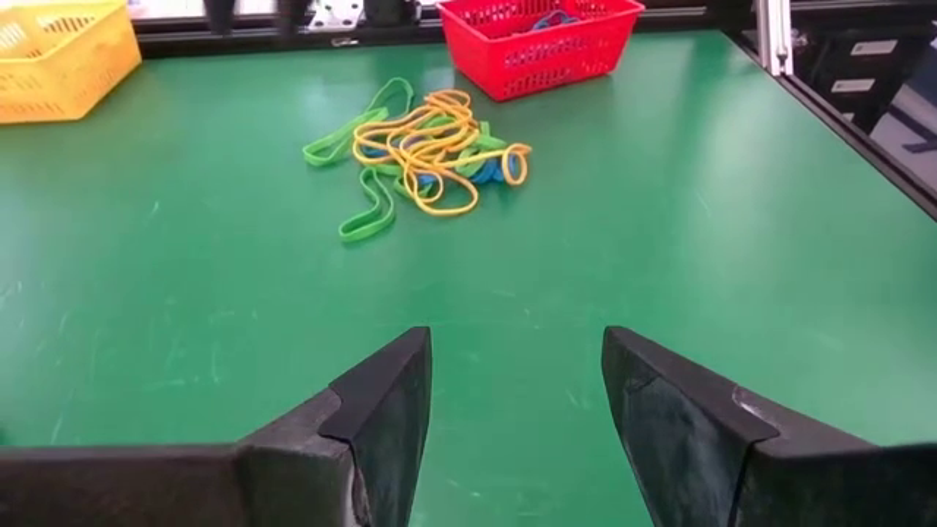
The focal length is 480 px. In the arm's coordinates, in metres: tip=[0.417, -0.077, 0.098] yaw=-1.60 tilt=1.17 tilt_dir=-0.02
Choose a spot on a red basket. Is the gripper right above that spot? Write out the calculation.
Red basket: at (519, 60)
Spot straight below the gripper: (505, 512)
Gap right in the picture: about 0.024 m
Gap up in the picture: about 0.322 m
Picture right, in the arm's axes = (cos(yaw), sin(yaw)) = (cos(-1.60), sin(-1.60)) = (-0.029, -1.000)
Picture up, in the arm's axes = (-sin(yaw), cos(yaw)) = (1.000, -0.029)
Move = gap right * picture right + gap up * picture up = 0.024 * (-0.029, -1.000) + 0.322 * (1.000, -0.029) = (0.321, -0.033) m
New position = tip + move = (0.417, -0.077) + (0.321, -0.033) = (0.738, -0.110) m
Length of the move = sqrt(0.321^2 + (-0.033)^2) = 0.323 m
Lined up (within 0.02 m)? 0.323 >= 0.02, so no
